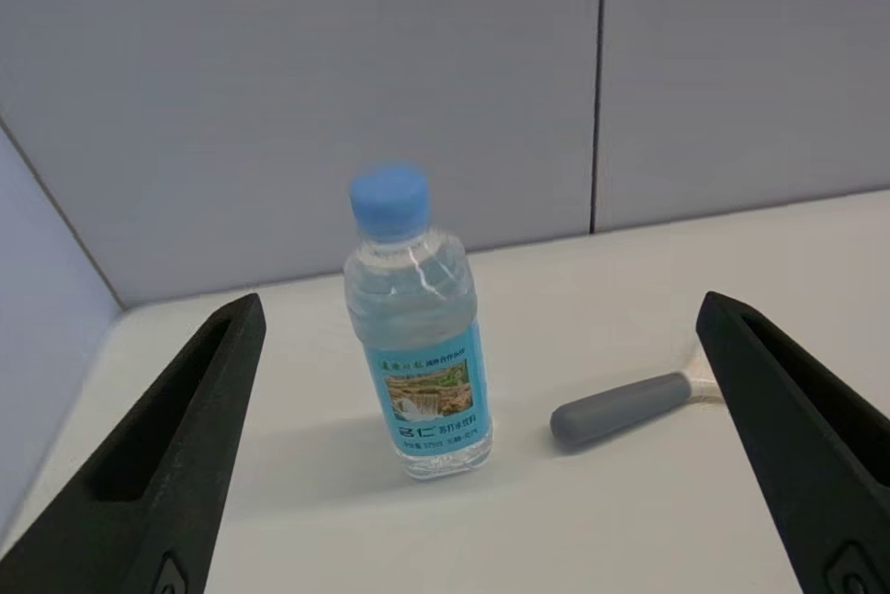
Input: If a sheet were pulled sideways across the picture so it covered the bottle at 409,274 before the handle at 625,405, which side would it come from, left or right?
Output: left
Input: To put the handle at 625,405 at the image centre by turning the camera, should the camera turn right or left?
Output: right
